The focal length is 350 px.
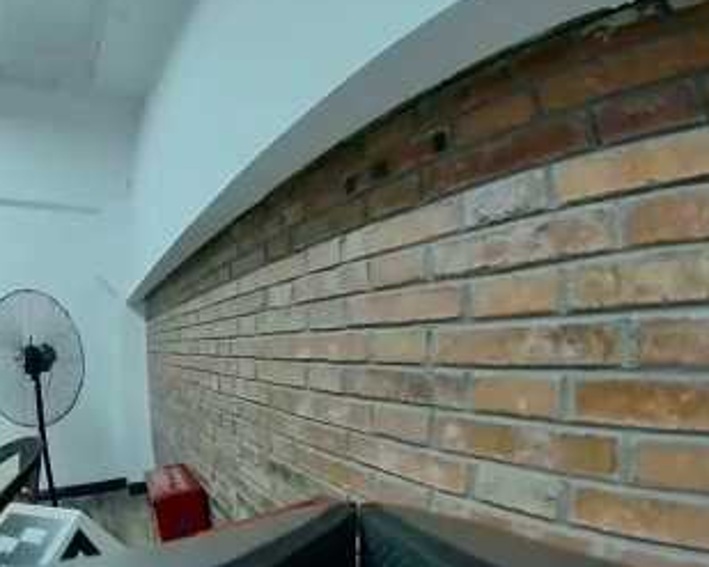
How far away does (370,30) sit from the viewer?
1.275 feet

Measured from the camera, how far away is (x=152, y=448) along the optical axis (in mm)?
2041

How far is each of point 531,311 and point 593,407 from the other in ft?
0.399

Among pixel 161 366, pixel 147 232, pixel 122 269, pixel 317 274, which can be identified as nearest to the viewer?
pixel 317 274

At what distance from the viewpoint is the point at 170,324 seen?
1585 millimetres

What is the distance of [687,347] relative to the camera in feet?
0.763

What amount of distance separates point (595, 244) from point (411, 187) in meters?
0.272

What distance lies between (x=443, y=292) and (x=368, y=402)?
0.722 ft

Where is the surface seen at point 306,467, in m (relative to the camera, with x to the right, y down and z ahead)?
(-0.101, 0.372, 0.643)

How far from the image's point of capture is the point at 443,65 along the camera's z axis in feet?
1.272

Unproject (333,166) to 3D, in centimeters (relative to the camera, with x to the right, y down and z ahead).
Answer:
(-4.0, -22.6, 65.8)

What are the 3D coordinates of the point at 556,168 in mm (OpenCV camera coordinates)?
(222, -132, 347)

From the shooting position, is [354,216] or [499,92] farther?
[354,216]

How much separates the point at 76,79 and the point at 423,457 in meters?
3.371

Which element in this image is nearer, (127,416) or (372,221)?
(372,221)

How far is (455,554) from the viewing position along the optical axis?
69 mm

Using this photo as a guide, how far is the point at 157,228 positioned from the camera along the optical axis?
129.2cm

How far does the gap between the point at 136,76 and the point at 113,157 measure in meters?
0.635

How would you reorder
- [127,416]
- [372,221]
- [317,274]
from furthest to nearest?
[127,416] > [317,274] > [372,221]

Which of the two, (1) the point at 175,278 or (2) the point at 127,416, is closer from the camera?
(1) the point at 175,278

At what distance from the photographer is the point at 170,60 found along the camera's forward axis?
1664 millimetres

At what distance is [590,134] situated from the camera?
12.52 inches

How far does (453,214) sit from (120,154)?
9.166 feet
